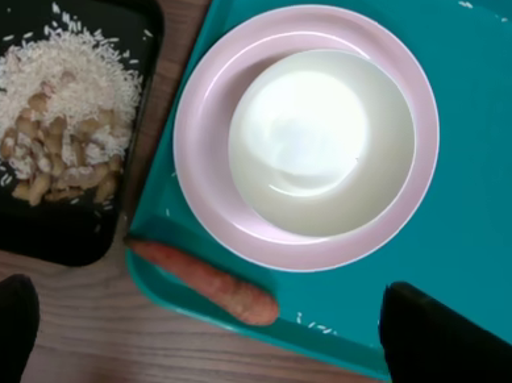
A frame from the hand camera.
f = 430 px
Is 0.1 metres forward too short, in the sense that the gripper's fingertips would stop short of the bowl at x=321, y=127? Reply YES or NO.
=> YES
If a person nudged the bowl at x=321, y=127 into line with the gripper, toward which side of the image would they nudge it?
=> left
